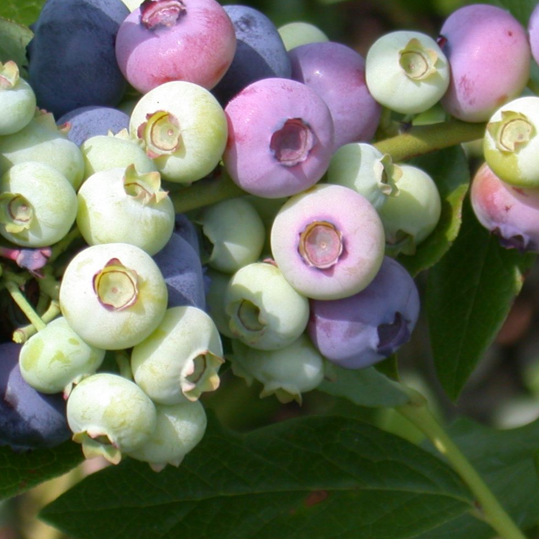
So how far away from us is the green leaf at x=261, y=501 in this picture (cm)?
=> Estimated at 21.7 centimeters.
